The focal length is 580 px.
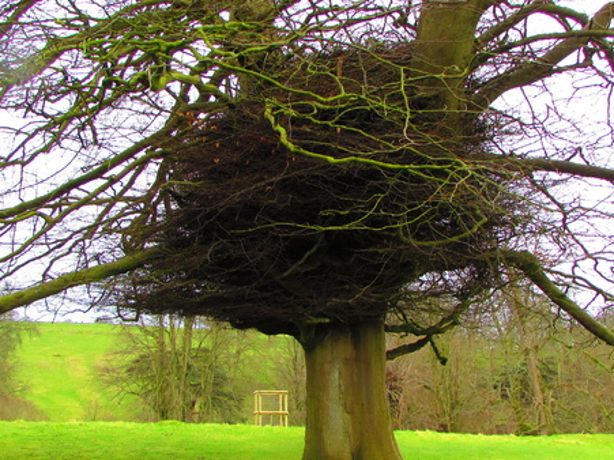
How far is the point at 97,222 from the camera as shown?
5246mm

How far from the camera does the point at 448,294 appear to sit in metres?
5.84

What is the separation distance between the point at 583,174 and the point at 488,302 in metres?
1.89

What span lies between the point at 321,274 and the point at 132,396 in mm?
23788

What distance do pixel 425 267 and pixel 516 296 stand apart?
1.85 m

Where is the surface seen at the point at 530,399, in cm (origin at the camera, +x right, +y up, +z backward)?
(854, -647, -2231)

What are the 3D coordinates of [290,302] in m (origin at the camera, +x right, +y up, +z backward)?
(-0.14, -0.65, -5.25)

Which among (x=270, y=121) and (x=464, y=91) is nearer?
(x=270, y=121)

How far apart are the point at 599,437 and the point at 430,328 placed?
12.2m

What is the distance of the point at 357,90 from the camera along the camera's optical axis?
4.36 meters

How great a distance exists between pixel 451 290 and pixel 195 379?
20624mm

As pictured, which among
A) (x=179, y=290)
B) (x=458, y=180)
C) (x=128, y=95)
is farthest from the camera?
(x=179, y=290)

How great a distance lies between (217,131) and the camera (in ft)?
14.8

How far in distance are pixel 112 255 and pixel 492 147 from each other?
388 cm

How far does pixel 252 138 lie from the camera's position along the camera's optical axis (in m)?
4.37

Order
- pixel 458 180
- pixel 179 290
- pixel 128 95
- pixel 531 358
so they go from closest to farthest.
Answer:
pixel 458 180, pixel 128 95, pixel 179 290, pixel 531 358

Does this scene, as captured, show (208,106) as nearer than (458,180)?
No

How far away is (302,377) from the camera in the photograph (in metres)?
25.9

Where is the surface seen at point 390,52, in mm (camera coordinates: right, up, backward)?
(639, 1366, -4411)

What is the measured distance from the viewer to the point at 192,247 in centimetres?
481

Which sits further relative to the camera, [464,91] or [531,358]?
[531,358]

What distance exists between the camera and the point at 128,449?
969 cm

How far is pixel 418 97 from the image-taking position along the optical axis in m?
4.51
